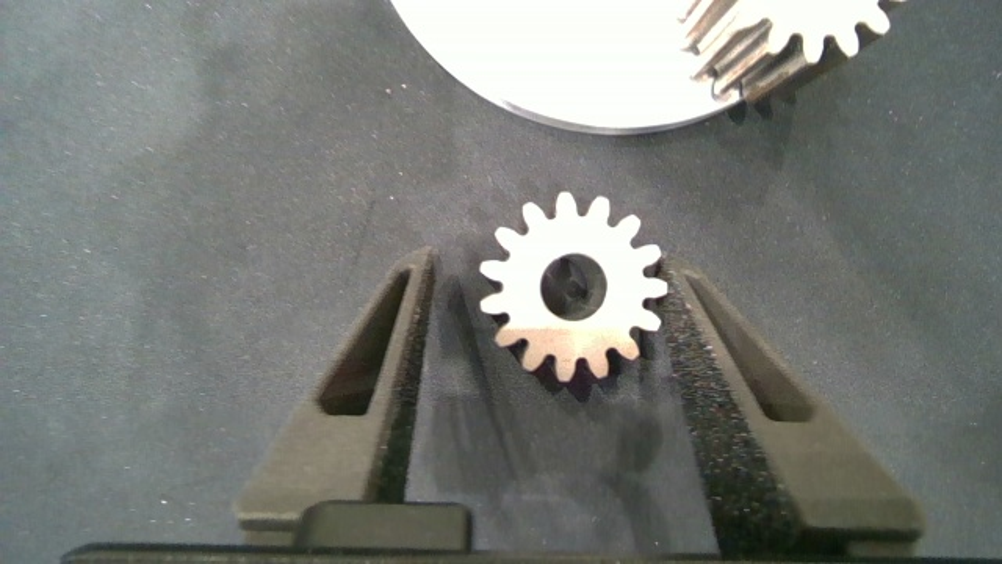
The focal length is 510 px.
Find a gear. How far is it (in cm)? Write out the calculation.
Pixel: (572, 237)
Edge pixels: (573, 199), (573, 375)
Apparent size = 375 - 199 = 176 px
Real size ≈ 3.9 cm
Depth = focal length × real size / apparent size = 510 × 3.9 / 176 = 11.3 cm
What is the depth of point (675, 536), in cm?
14.2
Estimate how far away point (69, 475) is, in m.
0.134
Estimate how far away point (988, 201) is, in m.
0.148
